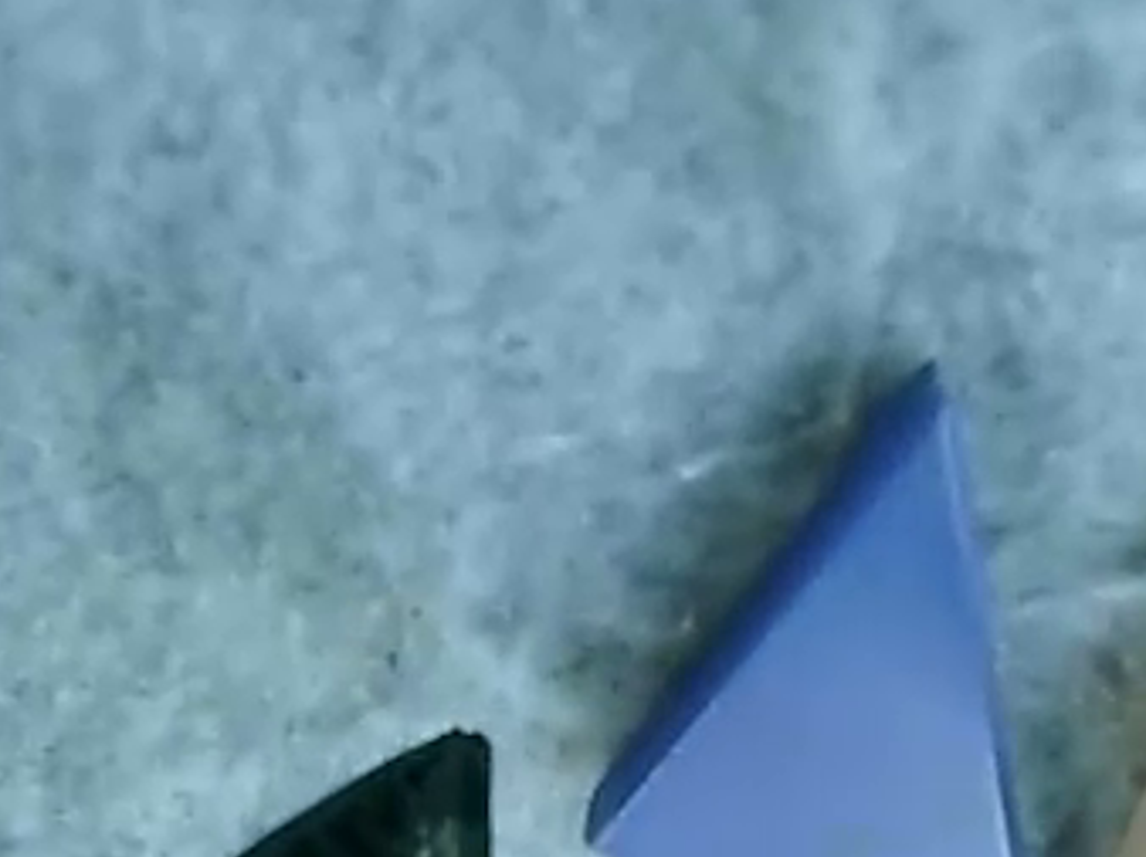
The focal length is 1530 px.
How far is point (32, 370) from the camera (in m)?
0.116
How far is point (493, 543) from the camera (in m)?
0.120
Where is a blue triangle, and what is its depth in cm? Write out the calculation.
Location: (815, 780)
Edge pixels: (600, 785), (998, 721)
Size in pixels = sqrt((998 - 600)^2 + (785 - 721)^2) = 403 px
Real size: about 3.3 cm
Distance from the camera = focal length * real size / size in pixels = 1530 * 3.3 / 403 = 12.5 cm
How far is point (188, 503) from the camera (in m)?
0.120
